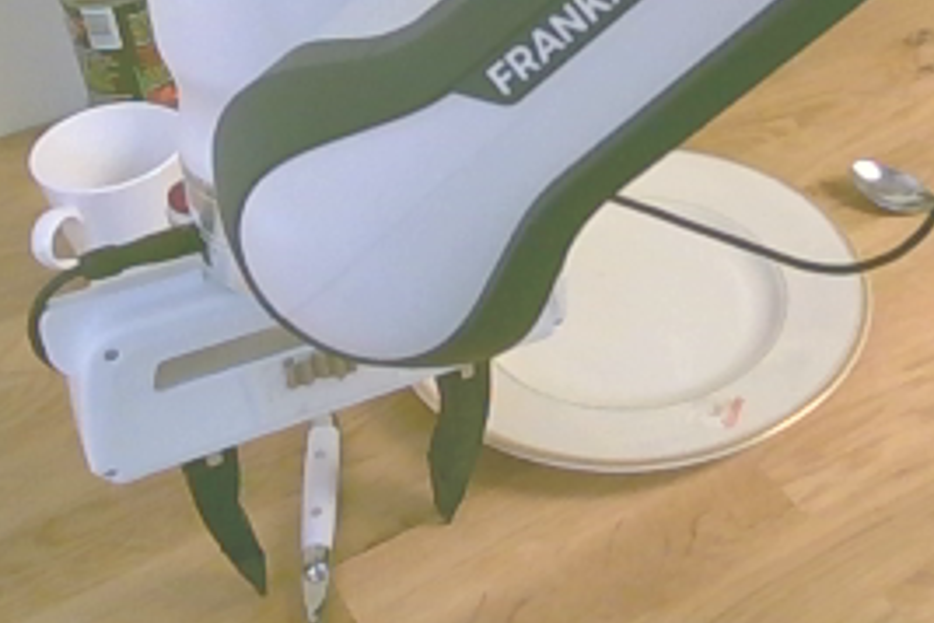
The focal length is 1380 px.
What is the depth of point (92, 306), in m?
0.49
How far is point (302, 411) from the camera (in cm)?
54.6
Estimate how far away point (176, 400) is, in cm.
51.3
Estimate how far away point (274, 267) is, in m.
0.35
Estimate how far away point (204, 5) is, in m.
0.43
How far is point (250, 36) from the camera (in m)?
0.43
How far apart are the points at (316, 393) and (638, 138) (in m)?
0.27
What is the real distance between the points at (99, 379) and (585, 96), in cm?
26.5
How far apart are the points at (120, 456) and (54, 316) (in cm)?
6.2
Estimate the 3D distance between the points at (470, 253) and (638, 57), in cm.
6.9
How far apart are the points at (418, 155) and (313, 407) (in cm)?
24.7
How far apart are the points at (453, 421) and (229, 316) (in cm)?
12.9
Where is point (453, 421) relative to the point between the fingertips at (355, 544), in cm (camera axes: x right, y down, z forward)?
4.8, -6.0, -2.5
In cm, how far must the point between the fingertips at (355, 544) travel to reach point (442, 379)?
10.1
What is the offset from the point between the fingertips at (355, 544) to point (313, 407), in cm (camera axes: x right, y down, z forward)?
0.0, -7.5, -7.7
